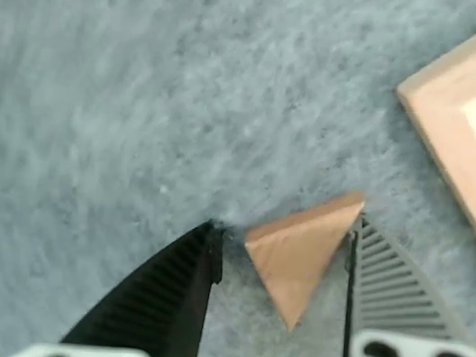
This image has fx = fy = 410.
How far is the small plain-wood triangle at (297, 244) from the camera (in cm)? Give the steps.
True size ≈ 2.1 cm
Endpoints: (261, 224), (329, 263)
Apparent size = √((329 − 261)² + (263 − 224)²) = 78 px
Depth = focal length × true size / apparent size = 410 × 2.1 / 78 = 11.0 cm
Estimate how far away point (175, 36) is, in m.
0.090
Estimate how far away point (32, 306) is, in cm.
12.5
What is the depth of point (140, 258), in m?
0.116
